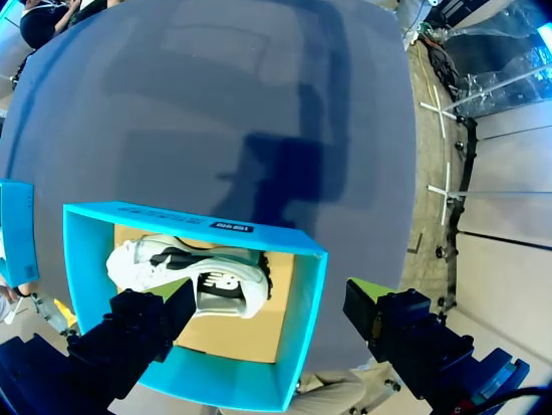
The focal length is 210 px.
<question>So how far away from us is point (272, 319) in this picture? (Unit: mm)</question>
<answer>358mm</answer>
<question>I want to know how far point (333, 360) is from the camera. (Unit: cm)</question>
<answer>37.9cm</answer>
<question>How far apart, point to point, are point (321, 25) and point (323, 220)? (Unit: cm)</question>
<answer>43.8cm</answer>
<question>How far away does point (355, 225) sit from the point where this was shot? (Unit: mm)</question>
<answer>367mm</answer>
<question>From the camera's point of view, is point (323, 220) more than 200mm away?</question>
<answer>yep</answer>
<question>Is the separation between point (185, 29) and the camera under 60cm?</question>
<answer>yep</answer>
